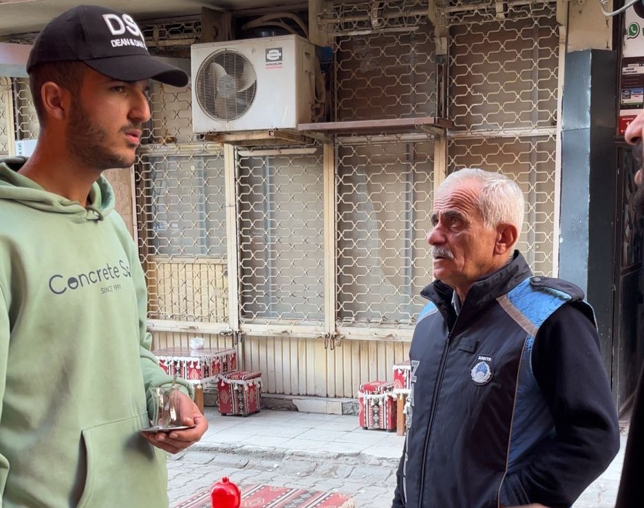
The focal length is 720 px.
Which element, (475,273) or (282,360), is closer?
(475,273)

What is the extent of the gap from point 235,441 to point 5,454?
4768 mm

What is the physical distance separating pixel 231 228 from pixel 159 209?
0.90 meters

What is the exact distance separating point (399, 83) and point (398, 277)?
1.76 m

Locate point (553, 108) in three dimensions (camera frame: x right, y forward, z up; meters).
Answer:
(1.94, 6.08, 1.22)

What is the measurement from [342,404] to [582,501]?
2495 millimetres

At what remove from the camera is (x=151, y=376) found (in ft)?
7.09

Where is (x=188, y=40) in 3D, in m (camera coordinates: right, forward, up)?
(-1.30, 7.09, 2.08)

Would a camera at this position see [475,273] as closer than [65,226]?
No

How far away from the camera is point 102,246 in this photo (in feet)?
6.38

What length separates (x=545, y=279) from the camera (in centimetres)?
232

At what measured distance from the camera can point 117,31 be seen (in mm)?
1869

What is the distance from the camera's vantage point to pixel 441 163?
6.30 m

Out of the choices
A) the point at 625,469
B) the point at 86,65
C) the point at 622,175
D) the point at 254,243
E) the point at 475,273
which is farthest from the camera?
the point at 254,243

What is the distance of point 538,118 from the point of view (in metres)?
6.17

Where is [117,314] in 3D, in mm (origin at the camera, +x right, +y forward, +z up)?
(-541, 1922, -162)

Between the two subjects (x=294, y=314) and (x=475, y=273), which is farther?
(x=294, y=314)

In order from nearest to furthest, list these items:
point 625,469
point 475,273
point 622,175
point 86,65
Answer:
point 625,469 → point 86,65 → point 475,273 → point 622,175

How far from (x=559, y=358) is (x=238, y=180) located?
5.28m

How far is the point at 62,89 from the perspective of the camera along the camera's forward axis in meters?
1.83

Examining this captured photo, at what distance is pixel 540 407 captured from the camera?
7.13ft

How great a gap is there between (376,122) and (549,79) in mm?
1549

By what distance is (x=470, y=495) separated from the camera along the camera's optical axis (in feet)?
7.14
